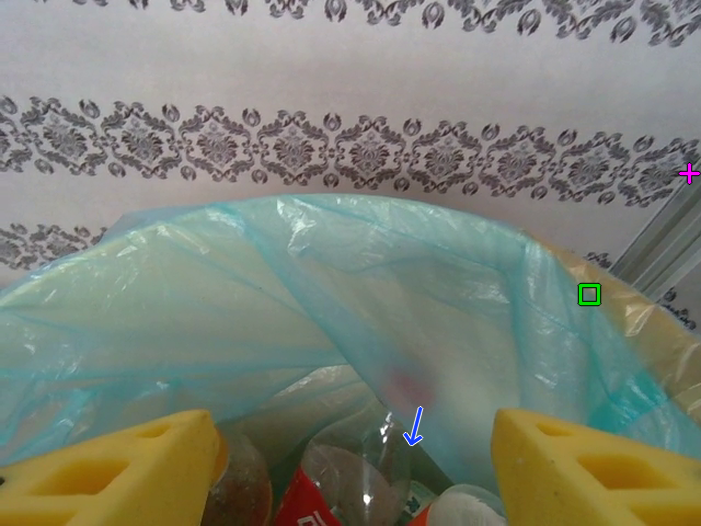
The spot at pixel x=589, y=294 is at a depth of 149 millimetres.
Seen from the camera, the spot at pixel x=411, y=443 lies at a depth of 234 millimetres.
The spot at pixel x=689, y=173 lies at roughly 348 millimetres from the camera.
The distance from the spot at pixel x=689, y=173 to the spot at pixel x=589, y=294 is 290 millimetres.
